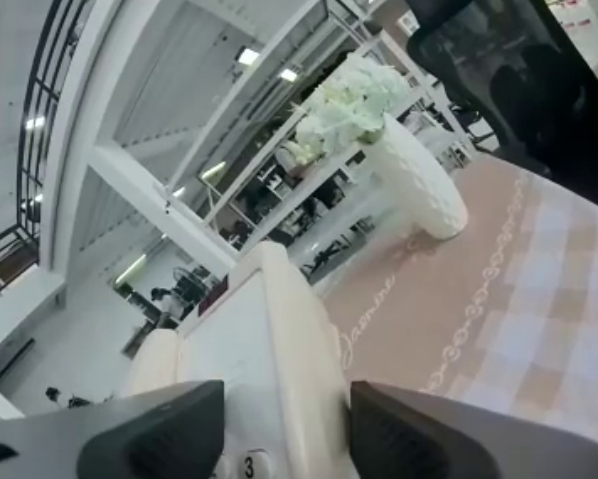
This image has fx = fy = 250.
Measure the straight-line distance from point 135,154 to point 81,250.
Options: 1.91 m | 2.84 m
1.91 m
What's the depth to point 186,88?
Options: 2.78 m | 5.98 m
2.78 m
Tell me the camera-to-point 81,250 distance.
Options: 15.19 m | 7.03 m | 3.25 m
3.25 m
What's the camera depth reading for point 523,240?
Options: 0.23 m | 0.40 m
0.23 m
